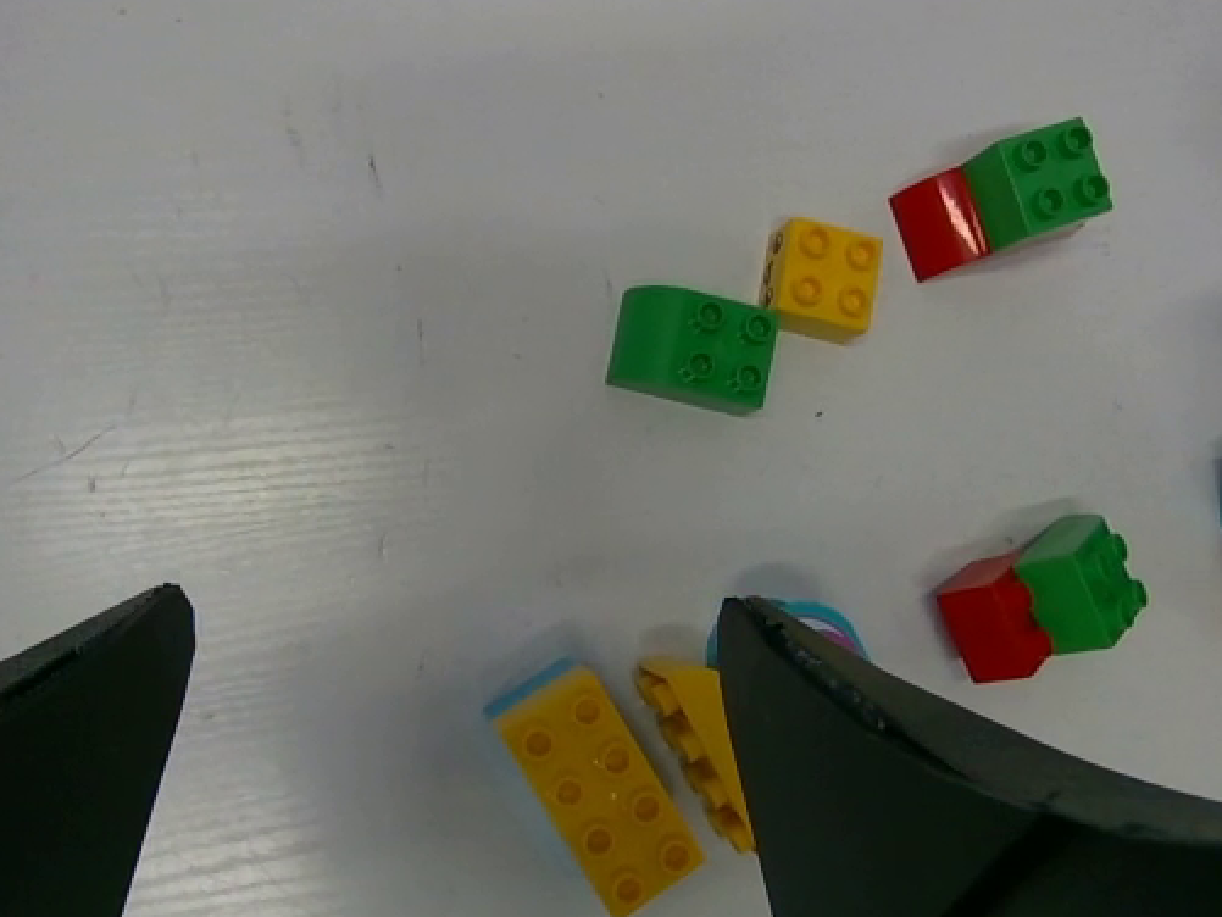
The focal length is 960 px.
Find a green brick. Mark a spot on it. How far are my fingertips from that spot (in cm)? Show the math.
Where the fingertips would meet: at (451, 610), depth ≈ 14.9 cm
Green brick: at (684, 345), depth ≈ 29.5 cm
Forward = object depth − fingertip depth = 29.5 − 14.9 = 14.6 cm
Right of the fingertips ≈ 6.6 cm
Down from the fingertips ≈ -6.4 cm
Straight-line distance = √(forward² + right² + down²) = √(14.6² + 6.6² + (-6.4)²) = 17.3 cm
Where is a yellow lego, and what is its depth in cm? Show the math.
Position in the image: (581, 759)
Opposite edges: (549, 816), (644, 756)
Apparent size = √((644 − 549)² + (816 − 756)²) = 112 px
True size ≈ 3.1 cm
Depth = focal length × true size / apparent size = 960 × 3.1 / 112 = 26.6 cm
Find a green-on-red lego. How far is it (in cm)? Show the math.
Position in the image: (1081, 586)
Opposite edges: (1055, 525), (1109, 645)
Apparent size = √((1109 − 1055)² + (645 − 525)²) = 132 px
True size ≈ 4.3 cm
Depth = focal length × true size / apparent size = 960 × 4.3 / 132 = 31.3 cm
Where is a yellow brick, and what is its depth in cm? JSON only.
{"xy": [679, 691], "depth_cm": 27.8}
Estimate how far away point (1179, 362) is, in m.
0.34
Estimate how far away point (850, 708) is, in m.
0.10
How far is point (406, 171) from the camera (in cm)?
30.8
